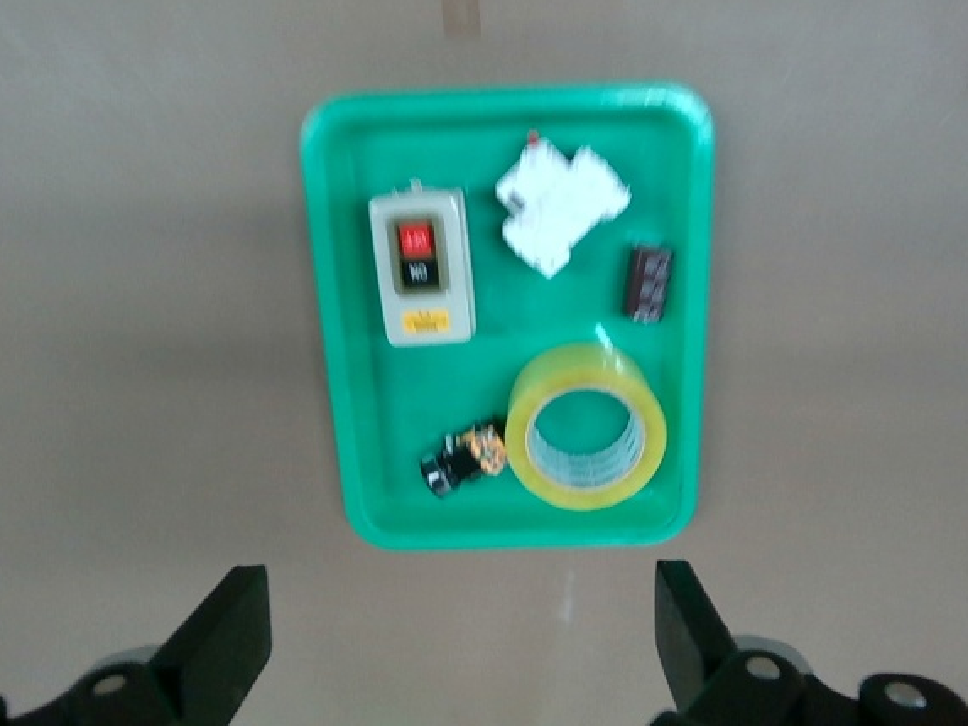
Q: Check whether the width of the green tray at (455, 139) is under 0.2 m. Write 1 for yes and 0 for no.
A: 0
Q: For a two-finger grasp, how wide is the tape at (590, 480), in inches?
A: Roughly 4.2 in.
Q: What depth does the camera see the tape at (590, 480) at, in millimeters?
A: Approximately 475 mm.
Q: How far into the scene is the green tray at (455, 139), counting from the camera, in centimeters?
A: Somewhere near 44.1 cm.
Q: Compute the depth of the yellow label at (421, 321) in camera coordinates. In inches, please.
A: Roughly 16.8 in from the viewpoint.
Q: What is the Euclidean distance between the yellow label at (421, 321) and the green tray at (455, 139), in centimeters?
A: I get 12.6 cm.
